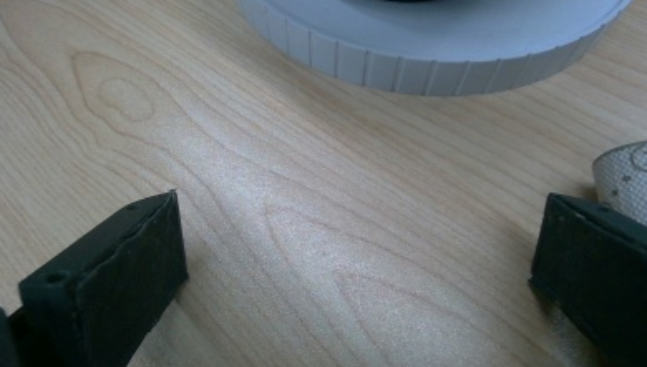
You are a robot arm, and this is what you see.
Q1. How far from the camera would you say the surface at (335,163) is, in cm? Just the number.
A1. 11.0

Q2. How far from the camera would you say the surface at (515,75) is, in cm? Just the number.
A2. 11.7

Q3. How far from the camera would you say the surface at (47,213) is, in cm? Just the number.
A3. 10.4

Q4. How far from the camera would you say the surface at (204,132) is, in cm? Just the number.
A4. 11.6

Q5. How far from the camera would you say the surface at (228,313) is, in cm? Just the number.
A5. 9.1

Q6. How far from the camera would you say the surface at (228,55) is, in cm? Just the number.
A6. 13.1

